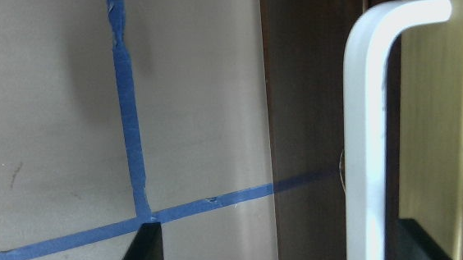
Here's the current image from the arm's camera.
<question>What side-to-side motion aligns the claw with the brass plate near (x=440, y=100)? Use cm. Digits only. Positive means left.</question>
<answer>-5.3</answer>
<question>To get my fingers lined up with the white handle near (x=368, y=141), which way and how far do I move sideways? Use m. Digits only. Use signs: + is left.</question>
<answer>-0.027</answer>
